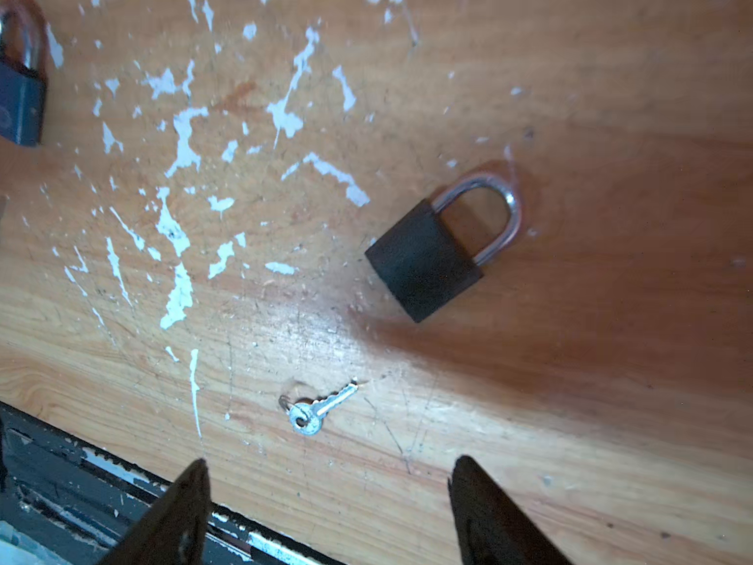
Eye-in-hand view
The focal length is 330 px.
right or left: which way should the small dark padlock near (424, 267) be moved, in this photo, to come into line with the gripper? left
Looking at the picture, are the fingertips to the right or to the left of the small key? right
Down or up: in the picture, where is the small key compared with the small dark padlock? down
